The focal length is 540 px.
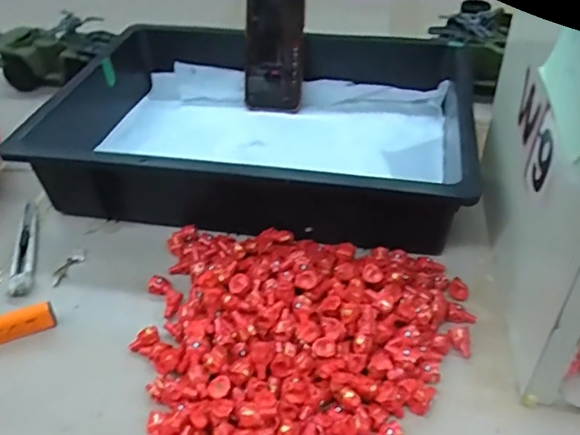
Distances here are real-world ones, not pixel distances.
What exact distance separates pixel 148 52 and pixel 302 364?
52.8 cm

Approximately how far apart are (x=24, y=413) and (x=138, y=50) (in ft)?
1.628

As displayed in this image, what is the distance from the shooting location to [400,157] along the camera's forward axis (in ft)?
2.068

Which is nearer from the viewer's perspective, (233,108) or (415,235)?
(415,235)

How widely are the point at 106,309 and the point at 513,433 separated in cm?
35.2

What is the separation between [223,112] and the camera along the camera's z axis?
2.351 feet

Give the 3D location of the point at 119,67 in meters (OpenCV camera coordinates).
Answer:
(-0.217, -0.191, 0.699)

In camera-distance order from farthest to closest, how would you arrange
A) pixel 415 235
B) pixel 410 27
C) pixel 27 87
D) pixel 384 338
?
pixel 410 27 → pixel 27 87 → pixel 415 235 → pixel 384 338

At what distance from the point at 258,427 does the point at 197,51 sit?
612mm

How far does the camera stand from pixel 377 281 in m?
0.462

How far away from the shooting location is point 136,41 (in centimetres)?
73.5

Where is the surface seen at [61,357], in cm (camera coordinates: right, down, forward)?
(-18.6, 11.4, 45.3)

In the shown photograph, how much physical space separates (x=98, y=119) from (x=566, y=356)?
0.560 metres

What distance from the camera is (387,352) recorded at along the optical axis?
1.384 feet

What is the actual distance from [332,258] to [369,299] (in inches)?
2.35

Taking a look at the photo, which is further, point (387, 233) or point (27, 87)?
point (27, 87)

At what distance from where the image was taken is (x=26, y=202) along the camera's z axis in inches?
23.90

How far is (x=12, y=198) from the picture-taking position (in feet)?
2.009

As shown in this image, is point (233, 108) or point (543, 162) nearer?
point (543, 162)

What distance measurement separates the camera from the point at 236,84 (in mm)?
732

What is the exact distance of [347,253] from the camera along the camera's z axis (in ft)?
1.640

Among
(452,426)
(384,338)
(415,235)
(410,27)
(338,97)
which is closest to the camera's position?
(452,426)

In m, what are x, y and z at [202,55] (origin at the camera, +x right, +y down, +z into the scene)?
(-0.133, -0.247, 0.831)
